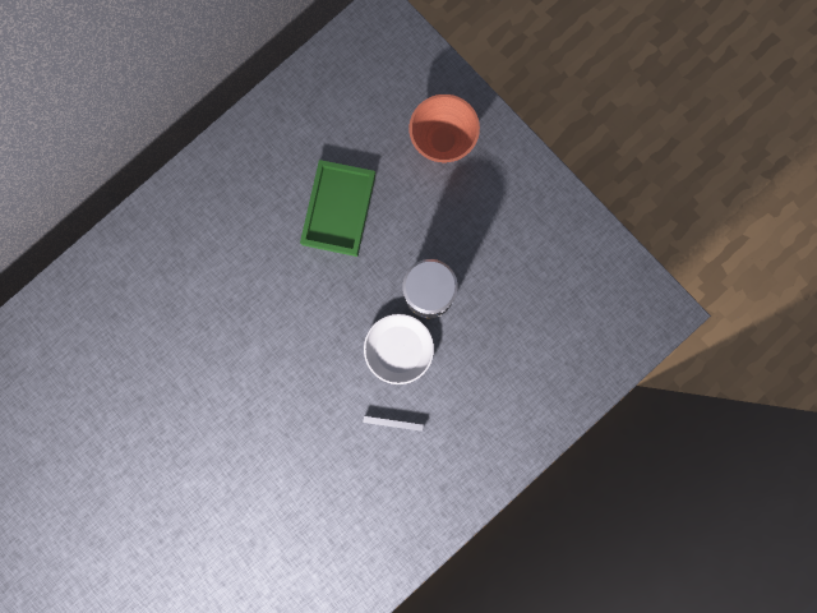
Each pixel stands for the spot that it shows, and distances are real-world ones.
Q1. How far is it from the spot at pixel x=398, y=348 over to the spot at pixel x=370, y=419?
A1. 11.4 centimetres

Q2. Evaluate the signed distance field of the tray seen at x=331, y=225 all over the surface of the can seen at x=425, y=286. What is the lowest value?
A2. 8.8 centimetres

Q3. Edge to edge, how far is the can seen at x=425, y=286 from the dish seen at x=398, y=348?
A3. 0.7 centimetres

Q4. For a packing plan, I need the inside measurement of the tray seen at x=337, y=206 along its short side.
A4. 7.4 centimetres

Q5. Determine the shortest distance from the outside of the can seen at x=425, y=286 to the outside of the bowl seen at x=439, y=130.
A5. 15.3 centimetres

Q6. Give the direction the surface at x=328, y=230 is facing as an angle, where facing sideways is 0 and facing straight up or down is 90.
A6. 90°

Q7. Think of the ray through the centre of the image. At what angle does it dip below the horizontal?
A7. 85°

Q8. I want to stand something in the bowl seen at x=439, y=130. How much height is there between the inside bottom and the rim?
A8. 4.9 centimetres

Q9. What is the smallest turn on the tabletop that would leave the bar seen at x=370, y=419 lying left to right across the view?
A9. 8°

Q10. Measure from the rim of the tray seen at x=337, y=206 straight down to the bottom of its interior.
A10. 1.2 centimetres

